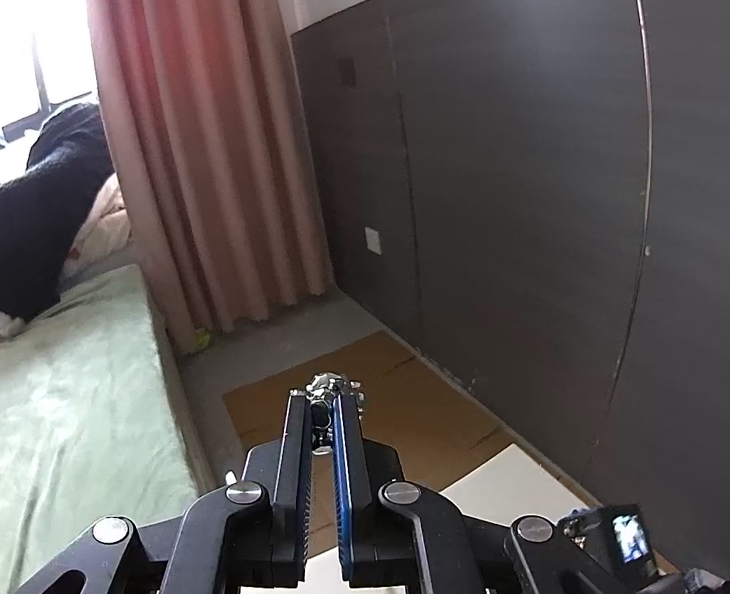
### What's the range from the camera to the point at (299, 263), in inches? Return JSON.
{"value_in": 72}

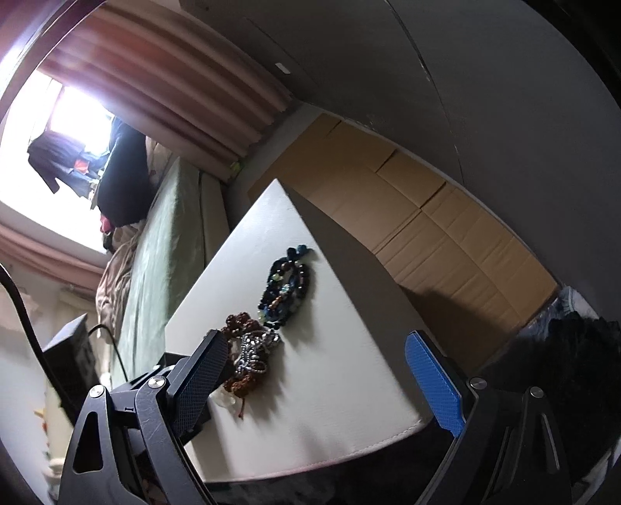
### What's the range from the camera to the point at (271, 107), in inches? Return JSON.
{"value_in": 53}

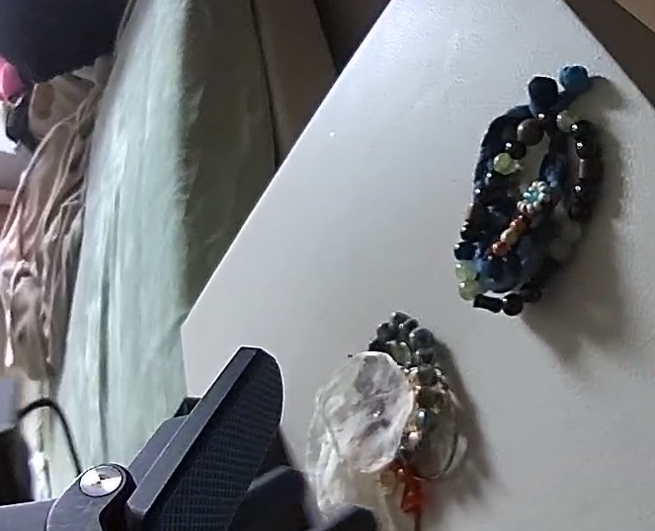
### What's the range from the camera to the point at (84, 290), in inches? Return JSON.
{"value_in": 48}

